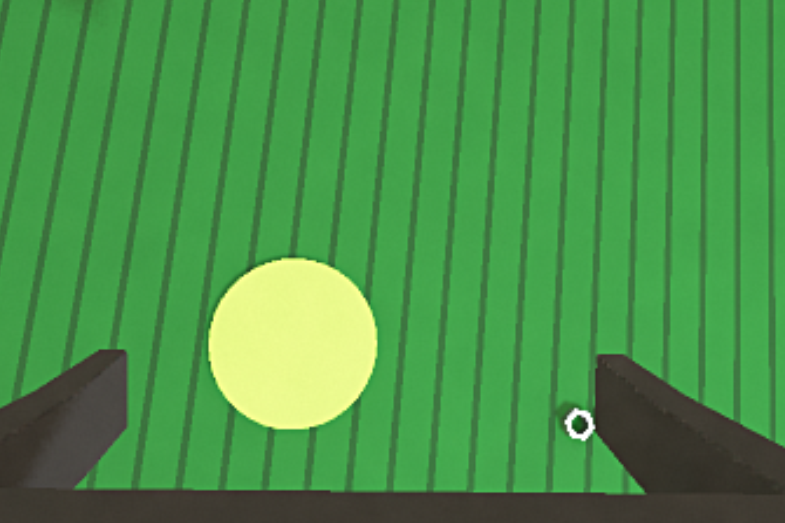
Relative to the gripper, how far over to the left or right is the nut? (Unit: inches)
4.8 inches to the right, roughly.
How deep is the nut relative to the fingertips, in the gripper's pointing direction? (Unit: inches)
That'd be 11.2 inches.
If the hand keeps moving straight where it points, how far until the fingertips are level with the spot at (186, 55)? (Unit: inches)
I'd say 12.6 inches.
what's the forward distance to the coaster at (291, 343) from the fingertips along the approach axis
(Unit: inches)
11.0 inches forward.
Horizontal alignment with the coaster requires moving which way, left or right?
Left!
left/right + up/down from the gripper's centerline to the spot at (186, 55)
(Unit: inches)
Adjust 4.4 inches to the left and 4.3 inches up.
